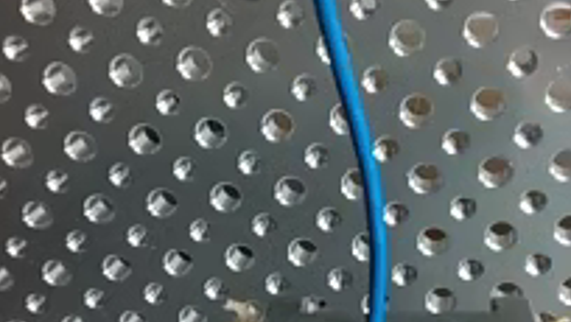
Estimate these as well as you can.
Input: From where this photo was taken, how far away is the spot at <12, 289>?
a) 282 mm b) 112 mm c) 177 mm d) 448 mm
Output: a
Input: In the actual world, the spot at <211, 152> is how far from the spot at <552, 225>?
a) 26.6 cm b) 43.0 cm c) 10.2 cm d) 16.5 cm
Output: c
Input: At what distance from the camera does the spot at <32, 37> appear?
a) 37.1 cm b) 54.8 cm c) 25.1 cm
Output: c
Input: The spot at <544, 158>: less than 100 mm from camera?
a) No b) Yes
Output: a
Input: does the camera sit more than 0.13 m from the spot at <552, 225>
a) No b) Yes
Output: b
